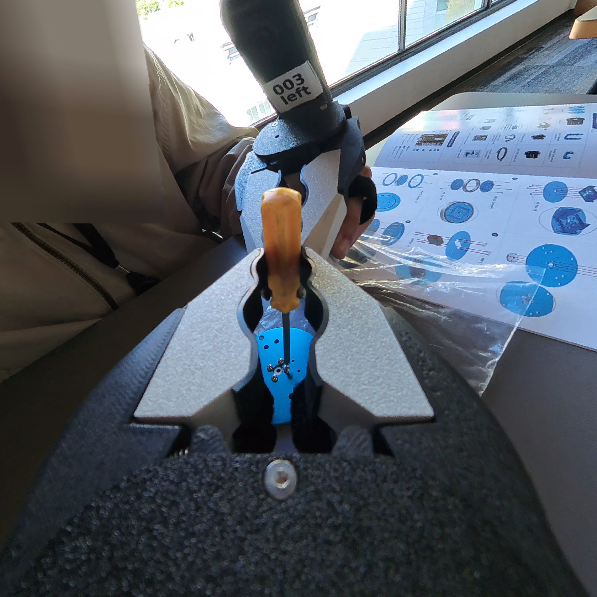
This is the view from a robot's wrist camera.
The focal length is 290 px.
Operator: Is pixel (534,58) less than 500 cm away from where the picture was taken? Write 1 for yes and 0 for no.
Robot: 1
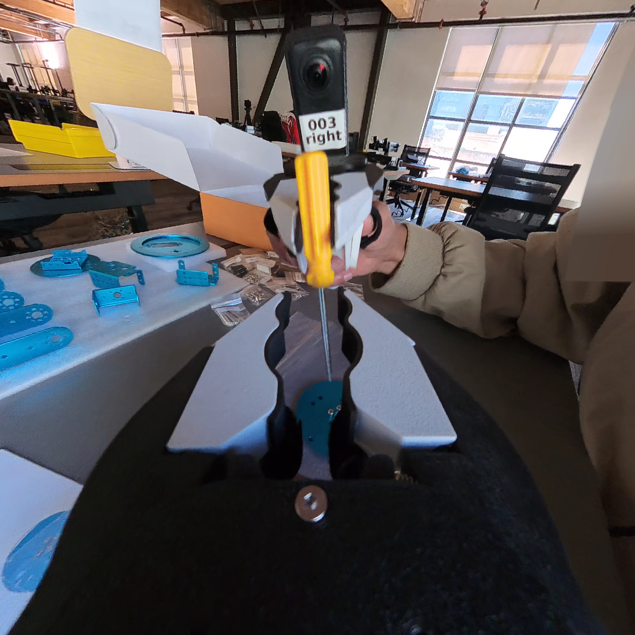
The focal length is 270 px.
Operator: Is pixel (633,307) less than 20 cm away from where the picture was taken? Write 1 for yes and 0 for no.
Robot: 0
